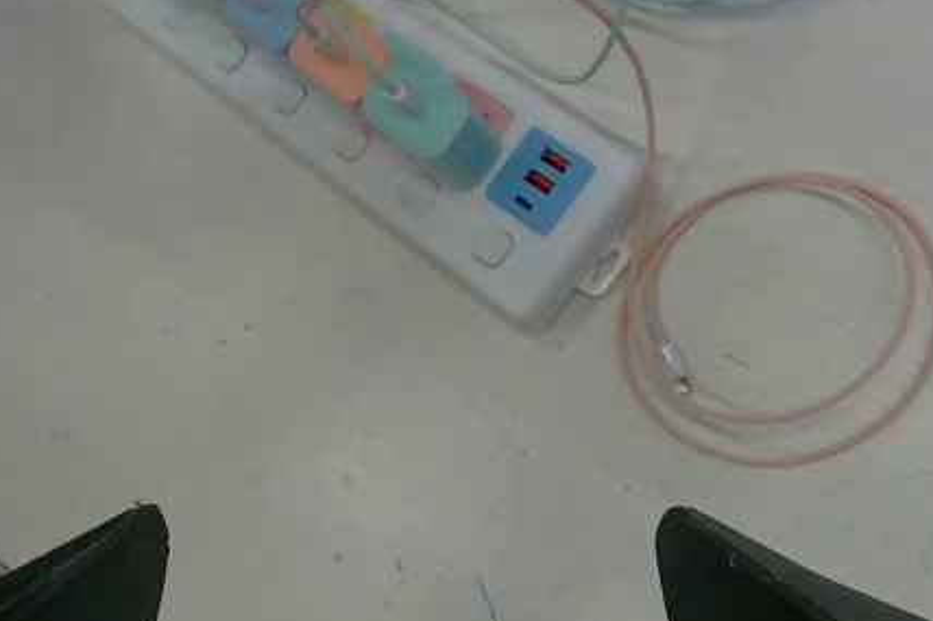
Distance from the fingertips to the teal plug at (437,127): twenty-one centimetres.
